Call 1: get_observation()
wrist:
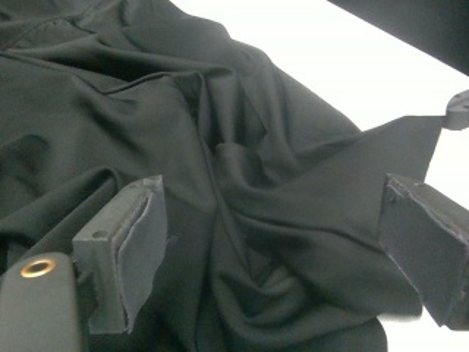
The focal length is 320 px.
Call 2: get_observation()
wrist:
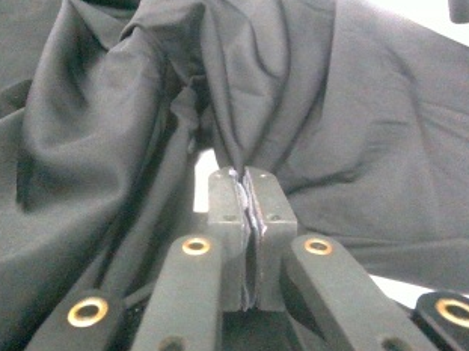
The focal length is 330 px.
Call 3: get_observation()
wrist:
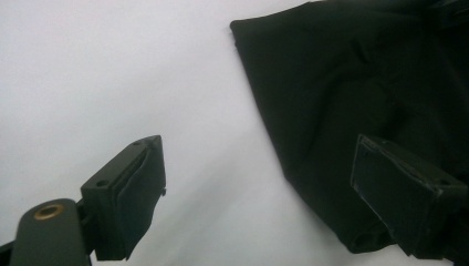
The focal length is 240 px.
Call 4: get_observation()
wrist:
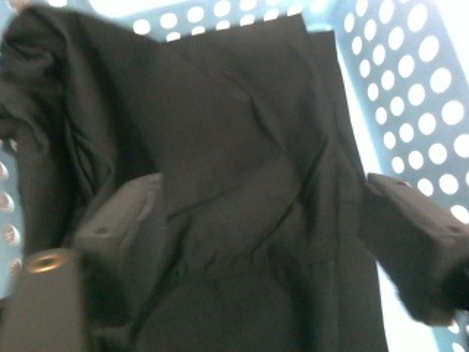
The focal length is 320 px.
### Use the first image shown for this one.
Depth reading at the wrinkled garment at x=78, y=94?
approximately 182 mm

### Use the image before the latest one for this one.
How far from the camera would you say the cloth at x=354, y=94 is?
approximately 202 mm

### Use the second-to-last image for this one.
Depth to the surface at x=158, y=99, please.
approximately 178 mm

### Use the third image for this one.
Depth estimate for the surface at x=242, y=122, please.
approximately 176 mm

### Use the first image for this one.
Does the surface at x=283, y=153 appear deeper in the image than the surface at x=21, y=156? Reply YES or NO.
YES

